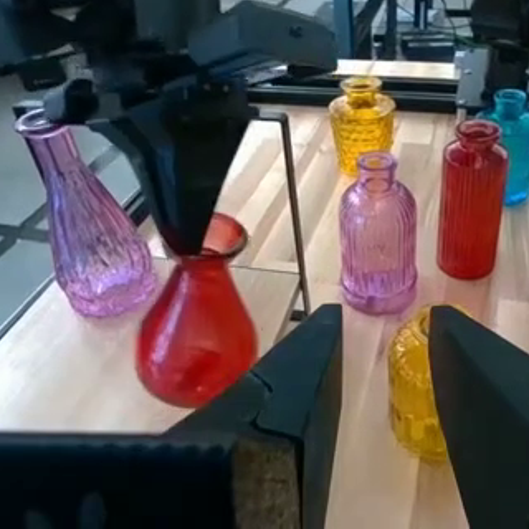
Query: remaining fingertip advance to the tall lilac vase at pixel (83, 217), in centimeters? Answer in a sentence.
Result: The axial distance from the jaws to the tall lilac vase at pixel (83, 217) is 24.4 cm.
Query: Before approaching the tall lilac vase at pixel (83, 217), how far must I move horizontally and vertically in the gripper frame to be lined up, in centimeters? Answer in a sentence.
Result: The sideways and vertical offset from the gripper's axis to the tall lilac vase at pixel (83, 217) is 18.6 cm to the left and 5.5 cm down.
